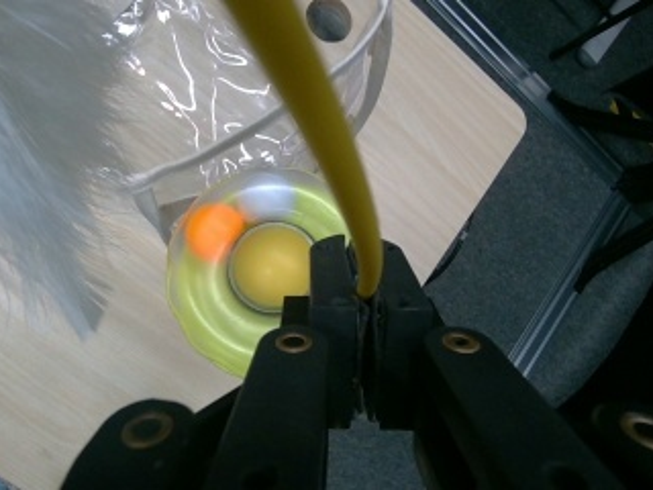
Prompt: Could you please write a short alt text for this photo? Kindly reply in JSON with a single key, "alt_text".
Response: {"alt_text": "A black gripper holds a curved yellow object above a pale wooden table with a green bowl, a clear plastic bag and something white and fluffy."}

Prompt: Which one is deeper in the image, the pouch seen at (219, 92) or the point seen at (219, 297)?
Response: The pouch

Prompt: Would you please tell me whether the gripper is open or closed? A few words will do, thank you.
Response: Closed on a yellow object

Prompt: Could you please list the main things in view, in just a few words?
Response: Gripper, yellow curved object, green bowl, orange round object, clear plastic bag, white fluffy item, table

